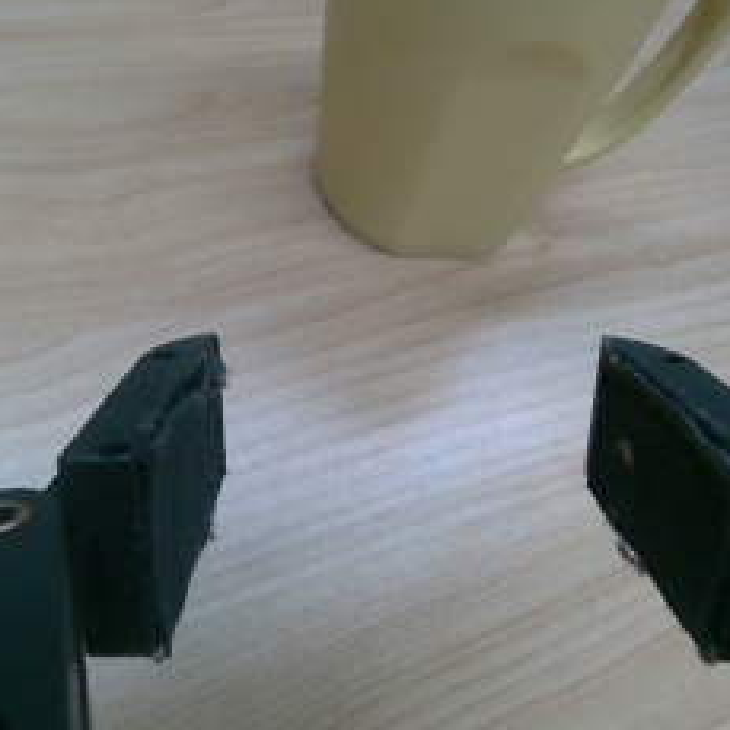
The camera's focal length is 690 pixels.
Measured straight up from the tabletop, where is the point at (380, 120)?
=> Around 1.8 inches
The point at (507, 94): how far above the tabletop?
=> Around 2.6 inches
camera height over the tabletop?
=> Around 6.0 inches
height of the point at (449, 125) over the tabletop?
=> Around 2.1 inches
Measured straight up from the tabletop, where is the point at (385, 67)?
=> Around 2.4 inches
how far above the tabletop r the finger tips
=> Around 2.4 inches
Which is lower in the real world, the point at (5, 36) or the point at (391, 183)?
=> The point at (5, 36)
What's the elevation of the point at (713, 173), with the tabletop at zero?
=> Around 0.0 inches
